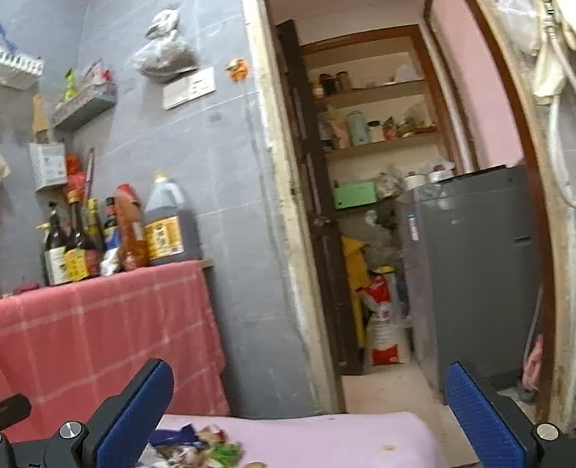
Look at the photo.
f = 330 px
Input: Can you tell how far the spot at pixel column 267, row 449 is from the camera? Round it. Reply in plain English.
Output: Looking through the camera, the spot at pixel column 267, row 449 is about 33 centimeters away.
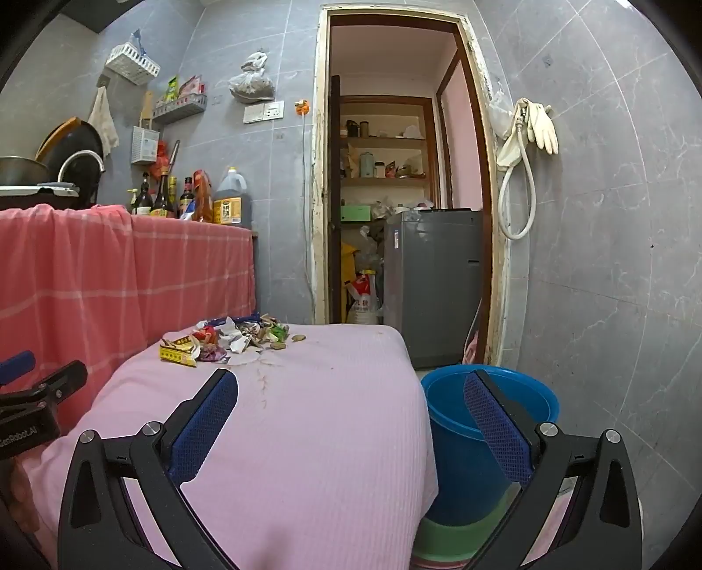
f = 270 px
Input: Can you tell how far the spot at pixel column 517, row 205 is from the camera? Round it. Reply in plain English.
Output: Looking through the camera, the spot at pixel column 517, row 205 is about 88 centimeters away.
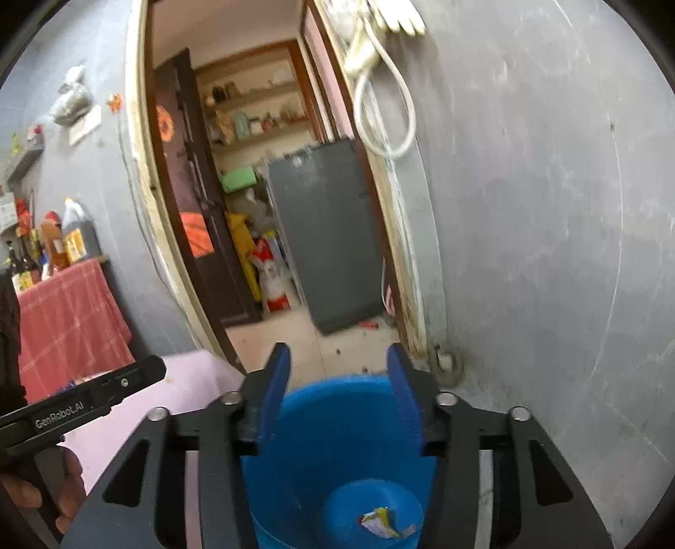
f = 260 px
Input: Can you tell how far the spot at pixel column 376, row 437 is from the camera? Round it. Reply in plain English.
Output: Looking through the camera, the spot at pixel column 376, row 437 is about 36 centimeters away.
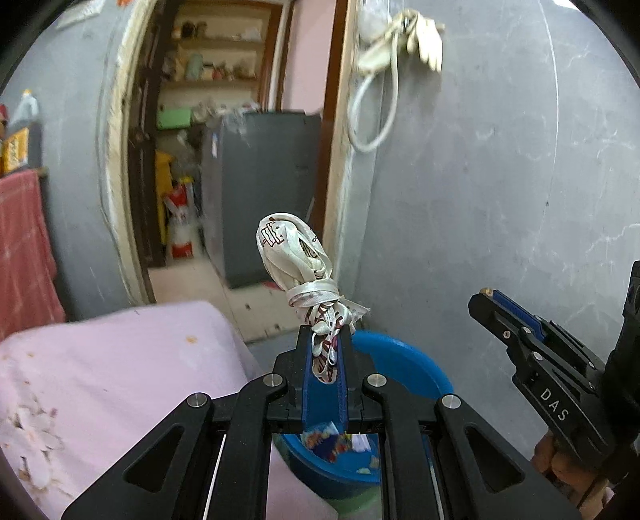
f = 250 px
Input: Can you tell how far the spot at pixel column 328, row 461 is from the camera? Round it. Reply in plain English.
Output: Looking through the camera, the spot at pixel column 328, row 461 is about 40 centimeters away.
